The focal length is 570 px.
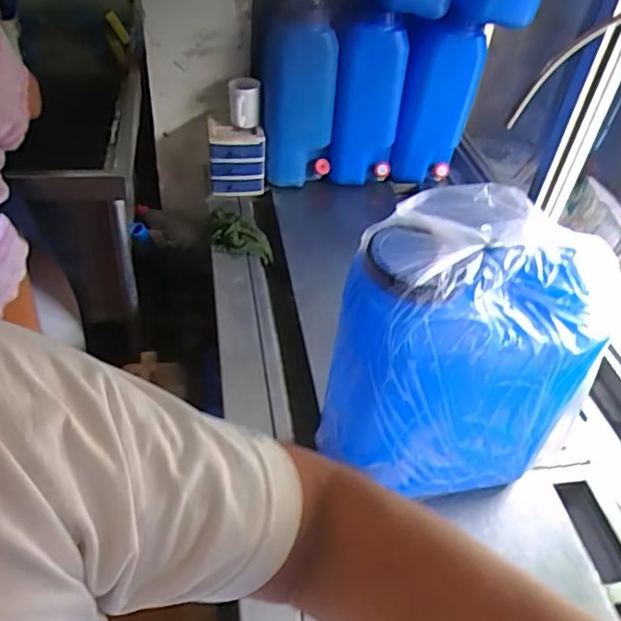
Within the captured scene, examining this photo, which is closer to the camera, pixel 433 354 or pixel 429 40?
pixel 433 354

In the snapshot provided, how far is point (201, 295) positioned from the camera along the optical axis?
175.3 centimetres

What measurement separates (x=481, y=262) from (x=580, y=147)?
29.04 inches

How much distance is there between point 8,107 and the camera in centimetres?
89.0

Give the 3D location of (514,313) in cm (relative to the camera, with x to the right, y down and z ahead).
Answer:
(23.4, 0.3, 66.1)

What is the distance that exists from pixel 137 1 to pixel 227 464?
1.55 metres

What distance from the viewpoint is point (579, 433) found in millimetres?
1015

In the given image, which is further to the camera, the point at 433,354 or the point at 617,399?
the point at 617,399

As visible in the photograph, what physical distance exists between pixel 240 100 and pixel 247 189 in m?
0.23

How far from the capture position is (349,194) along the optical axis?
1.67m

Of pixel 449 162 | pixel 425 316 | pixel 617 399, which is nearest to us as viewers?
pixel 425 316

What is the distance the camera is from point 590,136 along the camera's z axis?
120.0 centimetres

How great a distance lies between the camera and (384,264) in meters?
0.64

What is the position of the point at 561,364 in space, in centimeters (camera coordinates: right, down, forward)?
(30.5, 6.6, 70.2)

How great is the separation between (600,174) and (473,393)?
4.172ft

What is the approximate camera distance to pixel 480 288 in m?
0.64

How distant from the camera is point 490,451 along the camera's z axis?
2.630 ft

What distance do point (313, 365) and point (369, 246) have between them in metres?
0.59

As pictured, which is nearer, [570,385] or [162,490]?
[162,490]

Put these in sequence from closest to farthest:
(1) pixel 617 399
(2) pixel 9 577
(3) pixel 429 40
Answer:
1. (2) pixel 9 577
2. (1) pixel 617 399
3. (3) pixel 429 40

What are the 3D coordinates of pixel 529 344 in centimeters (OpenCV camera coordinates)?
(25.8, 4.0, 68.3)

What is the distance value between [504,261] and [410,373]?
16.6cm

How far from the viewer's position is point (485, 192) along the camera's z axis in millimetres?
712
